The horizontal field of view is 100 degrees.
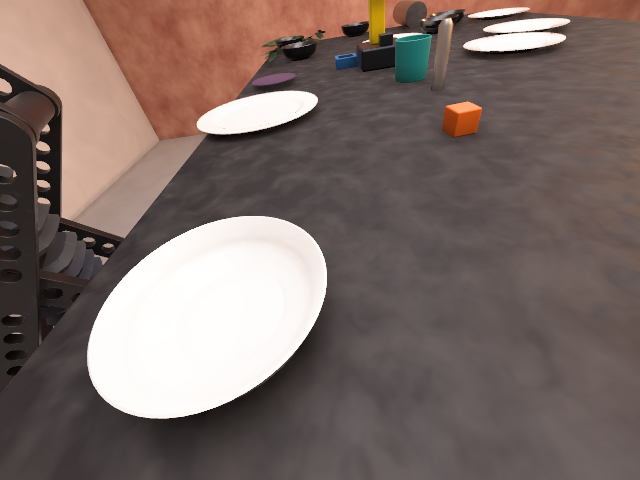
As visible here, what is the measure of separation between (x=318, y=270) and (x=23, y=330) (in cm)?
51.2

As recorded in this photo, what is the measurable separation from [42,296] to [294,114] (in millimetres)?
561

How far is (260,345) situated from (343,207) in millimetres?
195

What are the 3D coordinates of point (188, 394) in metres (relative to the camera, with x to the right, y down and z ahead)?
(-0.089, 0.104, 0.183)

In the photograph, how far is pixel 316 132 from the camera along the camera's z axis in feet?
1.775

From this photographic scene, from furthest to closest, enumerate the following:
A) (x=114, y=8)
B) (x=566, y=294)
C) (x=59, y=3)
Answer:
1. (x=114, y=8)
2. (x=59, y=3)
3. (x=566, y=294)

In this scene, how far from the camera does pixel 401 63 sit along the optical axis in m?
0.686

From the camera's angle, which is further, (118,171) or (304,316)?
(118,171)

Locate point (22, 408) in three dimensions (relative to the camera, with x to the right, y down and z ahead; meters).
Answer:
(-0.228, 0.129, 0.207)

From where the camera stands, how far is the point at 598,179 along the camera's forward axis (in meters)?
0.311

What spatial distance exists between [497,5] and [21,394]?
3.582m

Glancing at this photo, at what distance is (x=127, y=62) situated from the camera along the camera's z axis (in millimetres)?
2658

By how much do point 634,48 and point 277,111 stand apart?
34.47 inches

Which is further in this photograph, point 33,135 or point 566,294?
point 33,135

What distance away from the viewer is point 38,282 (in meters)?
0.404

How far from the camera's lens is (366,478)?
150 mm

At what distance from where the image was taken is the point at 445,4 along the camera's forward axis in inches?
93.87

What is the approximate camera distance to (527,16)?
3.980ft

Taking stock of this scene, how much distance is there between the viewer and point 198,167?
0.496 metres

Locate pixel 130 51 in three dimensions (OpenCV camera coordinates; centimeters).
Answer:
(-182.2, -181.2, 259.8)

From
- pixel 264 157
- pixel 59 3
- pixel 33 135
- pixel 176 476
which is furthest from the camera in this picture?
pixel 59 3

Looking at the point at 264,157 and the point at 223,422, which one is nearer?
the point at 223,422

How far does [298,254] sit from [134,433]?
0.174m
